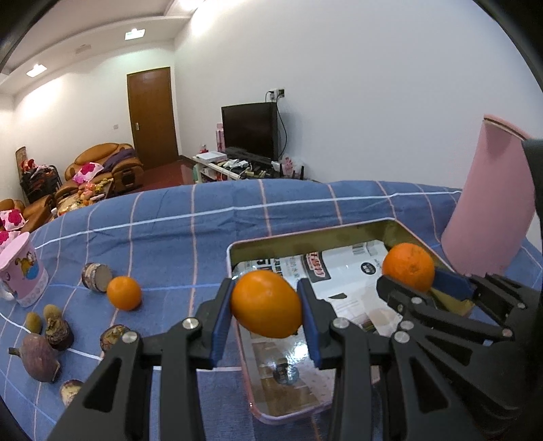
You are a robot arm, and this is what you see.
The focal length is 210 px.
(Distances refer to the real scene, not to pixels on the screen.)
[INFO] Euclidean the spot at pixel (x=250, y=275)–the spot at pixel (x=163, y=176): 360.3 centimeters
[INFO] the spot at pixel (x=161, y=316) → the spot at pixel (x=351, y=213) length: 25.0 centimeters
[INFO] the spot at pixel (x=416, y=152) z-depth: 76.6 centimeters
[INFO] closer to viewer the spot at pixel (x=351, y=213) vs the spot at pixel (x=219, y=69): The spot at pixel (x=351, y=213)
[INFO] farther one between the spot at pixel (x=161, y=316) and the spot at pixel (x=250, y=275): The spot at pixel (x=161, y=316)
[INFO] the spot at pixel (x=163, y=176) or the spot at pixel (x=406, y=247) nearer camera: The spot at pixel (x=406, y=247)
